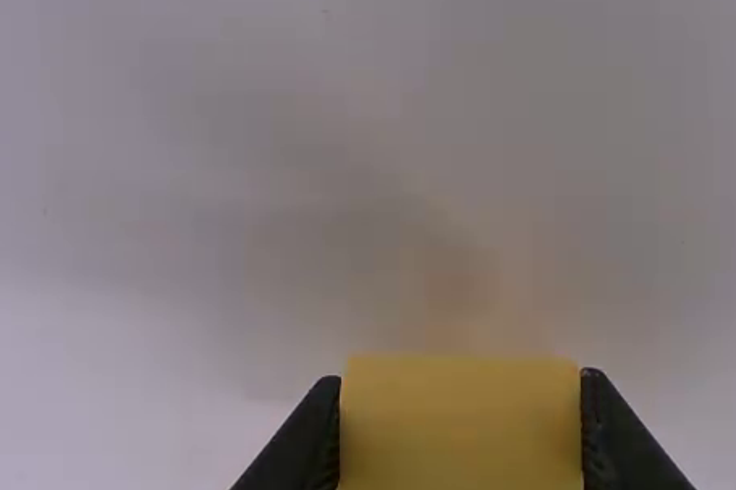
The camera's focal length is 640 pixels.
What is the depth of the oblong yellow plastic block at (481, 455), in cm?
7.2
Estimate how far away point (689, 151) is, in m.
0.093
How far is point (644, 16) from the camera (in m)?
0.083
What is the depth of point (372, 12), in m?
0.086
